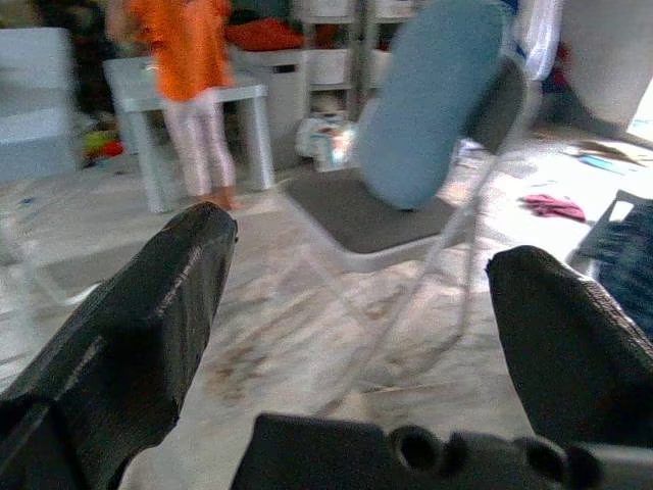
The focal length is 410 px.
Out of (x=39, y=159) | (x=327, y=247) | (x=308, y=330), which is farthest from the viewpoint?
(x=308, y=330)

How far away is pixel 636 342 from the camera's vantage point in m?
0.07

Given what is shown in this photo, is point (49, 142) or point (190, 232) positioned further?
point (49, 142)

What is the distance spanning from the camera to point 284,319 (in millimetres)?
1161

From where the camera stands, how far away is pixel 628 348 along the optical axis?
0.06m

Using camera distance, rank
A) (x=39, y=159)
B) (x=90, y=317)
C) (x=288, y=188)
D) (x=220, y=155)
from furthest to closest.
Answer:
1. (x=220, y=155)
2. (x=288, y=188)
3. (x=39, y=159)
4. (x=90, y=317)

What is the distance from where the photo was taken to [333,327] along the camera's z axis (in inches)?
45.02

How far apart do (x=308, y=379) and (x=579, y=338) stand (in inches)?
39.09

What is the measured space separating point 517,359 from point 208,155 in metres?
1.48

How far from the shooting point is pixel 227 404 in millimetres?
947

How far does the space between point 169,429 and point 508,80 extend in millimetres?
868

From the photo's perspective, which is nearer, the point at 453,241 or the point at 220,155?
the point at 453,241

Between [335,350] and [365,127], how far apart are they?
1.858 ft

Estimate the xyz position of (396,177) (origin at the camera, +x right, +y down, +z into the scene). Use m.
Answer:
(0.153, -0.139, 0.888)

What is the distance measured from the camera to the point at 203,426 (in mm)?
906

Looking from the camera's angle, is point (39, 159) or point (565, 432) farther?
point (39, 159)

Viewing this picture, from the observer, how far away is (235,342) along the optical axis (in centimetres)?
108.9

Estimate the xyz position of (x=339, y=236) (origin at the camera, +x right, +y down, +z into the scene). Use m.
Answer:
(0.028, -0.012, 0.823)

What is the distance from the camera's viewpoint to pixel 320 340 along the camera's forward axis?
110.6 centimetres

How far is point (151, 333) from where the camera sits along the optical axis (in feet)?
0.20

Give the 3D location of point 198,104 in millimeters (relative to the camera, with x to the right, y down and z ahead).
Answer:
(-404, -438, 1318)

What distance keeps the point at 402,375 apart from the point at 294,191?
0.52 m

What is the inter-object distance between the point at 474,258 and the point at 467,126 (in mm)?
294
